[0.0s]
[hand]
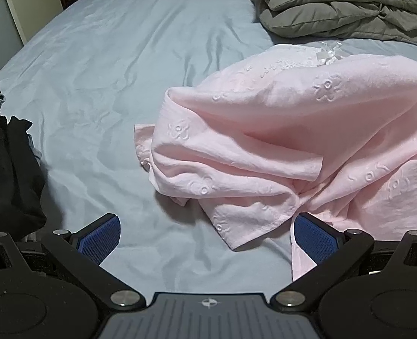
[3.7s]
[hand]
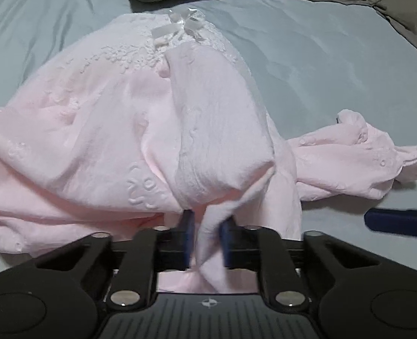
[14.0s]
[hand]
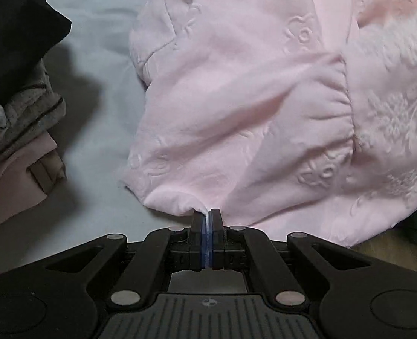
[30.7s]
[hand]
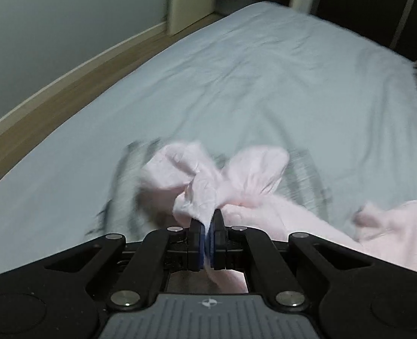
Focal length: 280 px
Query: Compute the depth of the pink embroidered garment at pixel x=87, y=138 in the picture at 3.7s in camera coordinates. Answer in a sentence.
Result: The camera is 0.173 m from the pink embroidered garment at pixel x=87, y=138 in the picture at 3.7s.
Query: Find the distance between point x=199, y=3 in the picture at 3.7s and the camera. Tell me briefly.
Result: Estimated at 0.509 m.
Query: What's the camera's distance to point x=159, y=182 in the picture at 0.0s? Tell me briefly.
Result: 0.292 m or so.
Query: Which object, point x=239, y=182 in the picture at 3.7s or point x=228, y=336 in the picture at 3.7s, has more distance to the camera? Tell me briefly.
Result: Point x=239, y=182 in the picture at 3.7s is the farther one.
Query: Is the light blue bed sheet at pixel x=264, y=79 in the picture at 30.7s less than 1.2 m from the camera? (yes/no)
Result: yes
